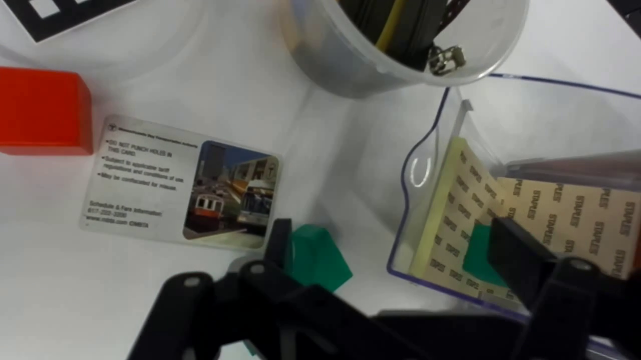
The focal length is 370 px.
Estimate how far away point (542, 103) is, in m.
0.289
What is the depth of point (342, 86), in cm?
20.2
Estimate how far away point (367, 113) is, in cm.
22.5
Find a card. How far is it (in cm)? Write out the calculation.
Pixel: (183, 189)
Opposite edges: (172, 241), (193, 133)
Size in pixels = √((193 − 172)² + (241 − 133)²) = 110 px
True size ≈ 5.4 cm
Distance from the camera = focal length × true size / size in pixels = 370 × 5.4 / 110 = 18.2 cm
